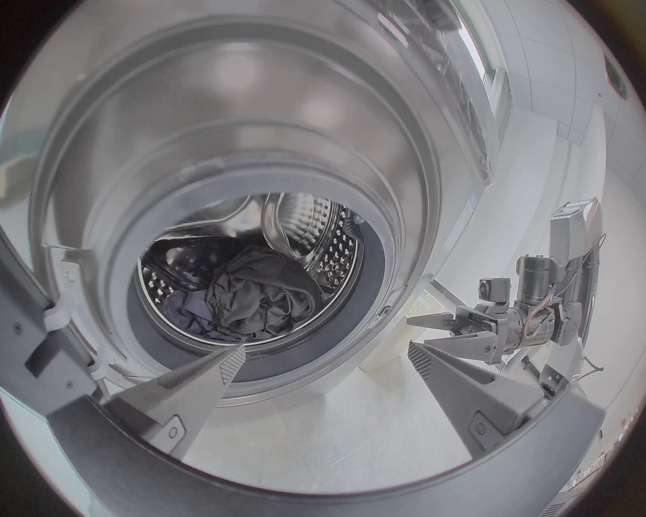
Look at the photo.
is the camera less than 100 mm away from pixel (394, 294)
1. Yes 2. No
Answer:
2. No
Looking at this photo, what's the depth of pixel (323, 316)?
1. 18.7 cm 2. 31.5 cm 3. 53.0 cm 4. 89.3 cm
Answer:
2. 31.5 cm
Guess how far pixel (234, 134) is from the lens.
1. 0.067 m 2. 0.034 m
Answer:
1. 0.067 m
